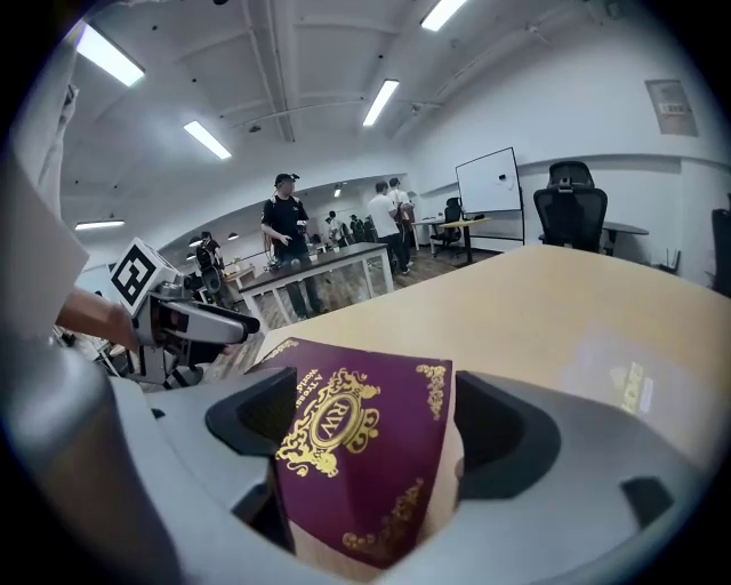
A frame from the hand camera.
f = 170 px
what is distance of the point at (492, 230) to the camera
I'd say 101.7 inches.

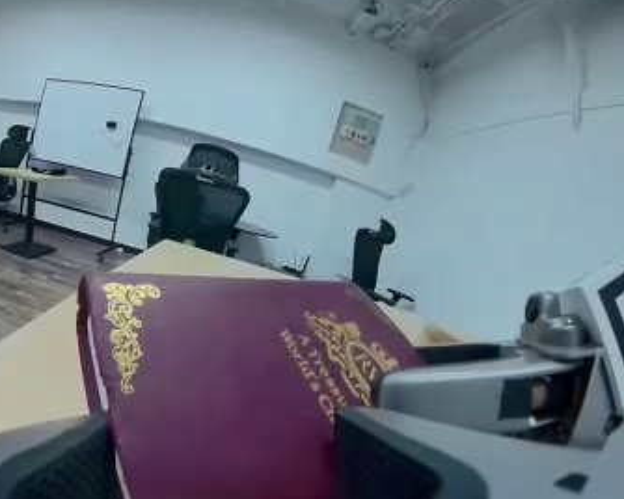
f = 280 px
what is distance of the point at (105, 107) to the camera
I'd say 82.1 inches.

